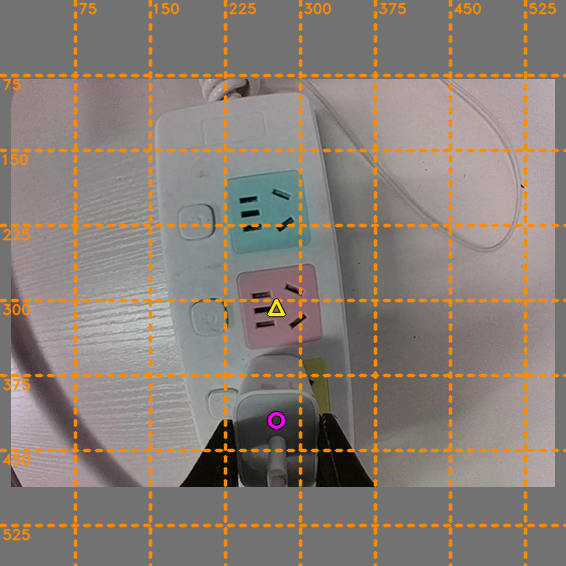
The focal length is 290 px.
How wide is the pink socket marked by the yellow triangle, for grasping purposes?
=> roughly 0.032 m
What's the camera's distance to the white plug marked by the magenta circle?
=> Estimated at 0.088 m.
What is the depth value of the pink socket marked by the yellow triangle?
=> Its depth is about 0.120 m.
